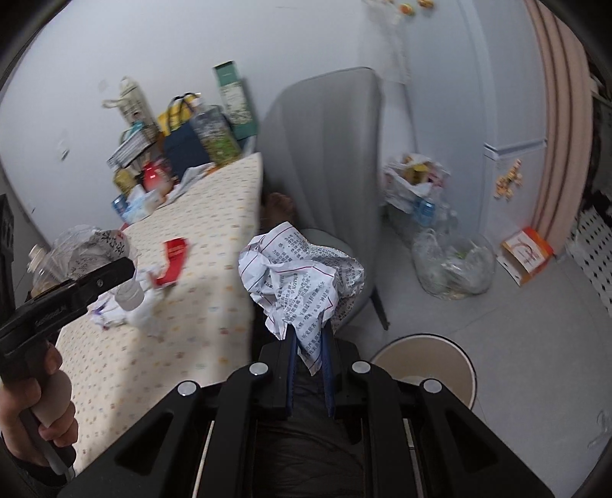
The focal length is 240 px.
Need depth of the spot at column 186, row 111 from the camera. 65.1 cm from the camera.
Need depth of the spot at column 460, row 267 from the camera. 74.5 cm from the camera.
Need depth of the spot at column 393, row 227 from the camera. 123.6 cm from the camera.
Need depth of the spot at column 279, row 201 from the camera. 63.3 cm from the camera.
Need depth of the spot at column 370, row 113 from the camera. 33.8 cm from the camera.
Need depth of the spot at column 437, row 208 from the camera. 85.8 cm from the camera.
